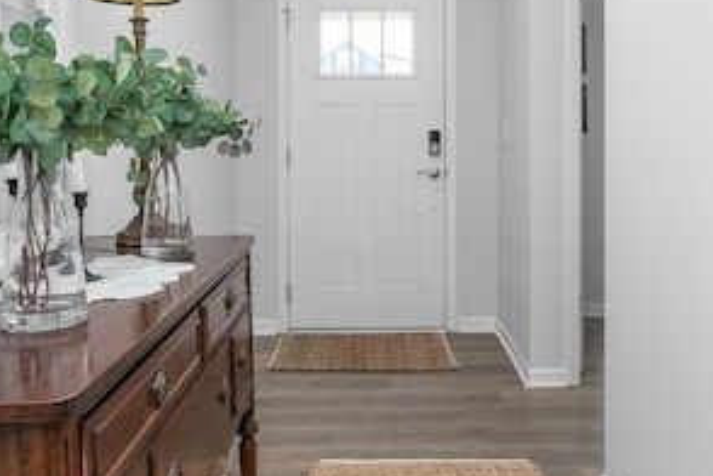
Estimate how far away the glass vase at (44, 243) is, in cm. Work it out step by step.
Edges: (35, 153), (35, 334)
True size ≈ 25.1 cm
Size in the image = 334 - 153 = 181 px
Focal length ≈ 800 px
Distance = focal length × true size / size in the image = 800 × 25.1 / 181 = 110.9 cm
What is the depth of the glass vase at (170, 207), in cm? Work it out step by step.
Edges: (167, 153), (167, 262)
True size ≈ 23.5 cm
Size in the image = 262 - 153 = 109 px
Distance = focal length × true size / size in the image = 800 × 23.5 / 109 = 172.5 cm
